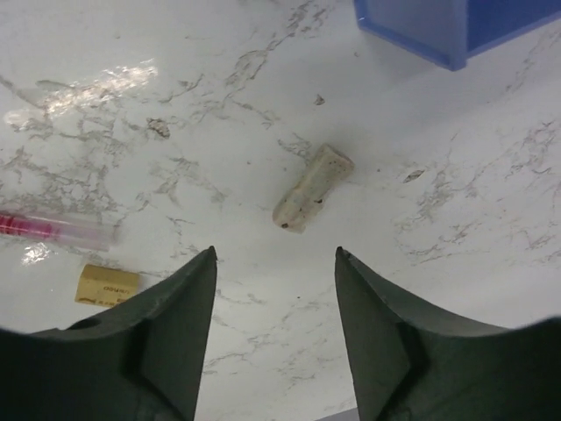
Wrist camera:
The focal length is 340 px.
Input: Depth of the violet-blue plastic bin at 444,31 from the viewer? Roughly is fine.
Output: 10 centimetres
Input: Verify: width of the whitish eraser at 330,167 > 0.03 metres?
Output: No
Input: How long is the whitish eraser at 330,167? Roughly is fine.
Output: 5 centimetres
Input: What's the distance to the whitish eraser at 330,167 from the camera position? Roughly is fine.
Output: 19 centimetres
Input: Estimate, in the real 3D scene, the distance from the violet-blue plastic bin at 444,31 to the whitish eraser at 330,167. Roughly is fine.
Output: 9 centimetres
